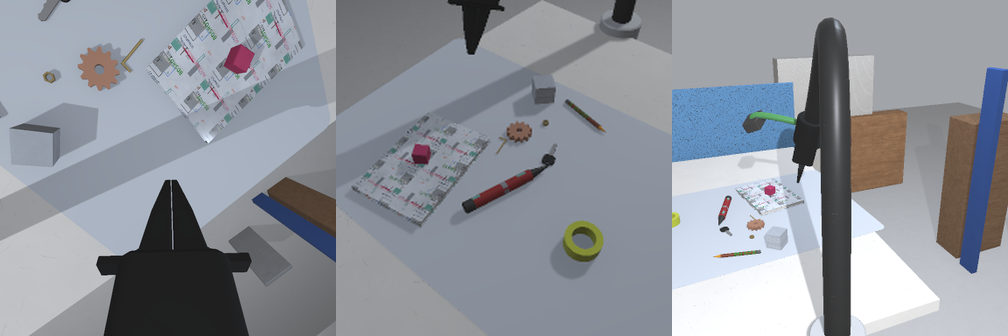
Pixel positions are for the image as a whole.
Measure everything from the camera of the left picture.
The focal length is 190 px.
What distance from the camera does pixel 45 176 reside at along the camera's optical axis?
23.7cm

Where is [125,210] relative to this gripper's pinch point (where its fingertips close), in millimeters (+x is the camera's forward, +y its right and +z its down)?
(112, -65, 50)

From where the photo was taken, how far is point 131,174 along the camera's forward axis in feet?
0.880

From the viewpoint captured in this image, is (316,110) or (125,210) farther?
(316,110)

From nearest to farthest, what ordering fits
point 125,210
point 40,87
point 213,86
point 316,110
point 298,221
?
point 40,87 → point 213,86 → point 125,210 → point 316,110 → point 298,221

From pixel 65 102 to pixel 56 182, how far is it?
0.099 m

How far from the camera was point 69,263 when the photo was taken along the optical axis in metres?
0.287

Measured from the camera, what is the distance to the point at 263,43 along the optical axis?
0.250 metres

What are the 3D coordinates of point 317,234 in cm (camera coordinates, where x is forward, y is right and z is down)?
(115.6, 89.9, 39.8)

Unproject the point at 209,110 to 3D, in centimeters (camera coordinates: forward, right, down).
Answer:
(26.0, 5.6, -7.7)

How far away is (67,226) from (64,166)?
8.9 centimetres

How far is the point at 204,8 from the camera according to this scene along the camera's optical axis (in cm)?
21.7

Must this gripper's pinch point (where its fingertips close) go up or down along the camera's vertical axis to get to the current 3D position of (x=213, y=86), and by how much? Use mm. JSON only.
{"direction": "up", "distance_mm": 119}

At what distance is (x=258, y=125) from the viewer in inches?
11.91

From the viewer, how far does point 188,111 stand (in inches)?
9.90

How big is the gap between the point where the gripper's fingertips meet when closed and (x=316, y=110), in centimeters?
31.3

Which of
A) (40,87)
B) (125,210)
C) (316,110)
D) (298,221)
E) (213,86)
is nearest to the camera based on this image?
(40,87)

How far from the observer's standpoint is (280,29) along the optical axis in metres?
0.251

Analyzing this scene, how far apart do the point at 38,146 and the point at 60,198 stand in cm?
8.6

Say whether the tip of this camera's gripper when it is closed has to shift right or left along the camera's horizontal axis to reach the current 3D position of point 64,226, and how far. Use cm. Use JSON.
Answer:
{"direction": "left", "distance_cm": 14.6}

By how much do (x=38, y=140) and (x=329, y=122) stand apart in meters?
0.447

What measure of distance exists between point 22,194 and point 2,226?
2.00 inches

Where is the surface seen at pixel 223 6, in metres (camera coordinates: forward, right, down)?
(0.222, 0.064, -0.185)

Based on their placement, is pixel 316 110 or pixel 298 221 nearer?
pixel 316 110

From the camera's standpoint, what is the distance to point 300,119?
0.323 meters

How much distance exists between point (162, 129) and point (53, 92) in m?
0.131
